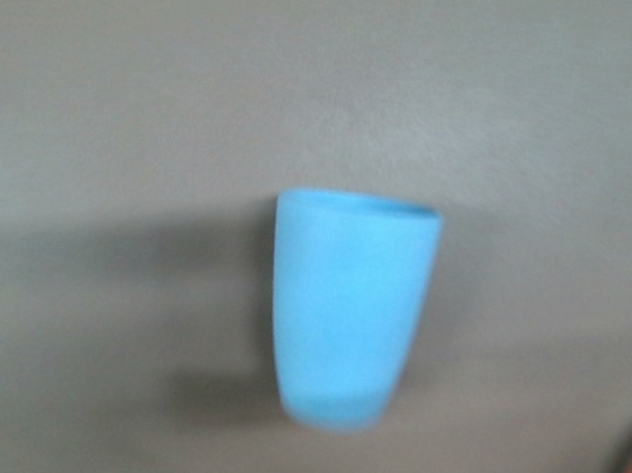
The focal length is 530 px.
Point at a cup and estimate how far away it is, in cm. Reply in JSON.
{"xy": [353, 252], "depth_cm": 23.0}
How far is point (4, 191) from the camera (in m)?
0.272
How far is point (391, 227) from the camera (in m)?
0.229
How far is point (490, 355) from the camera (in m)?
0.290
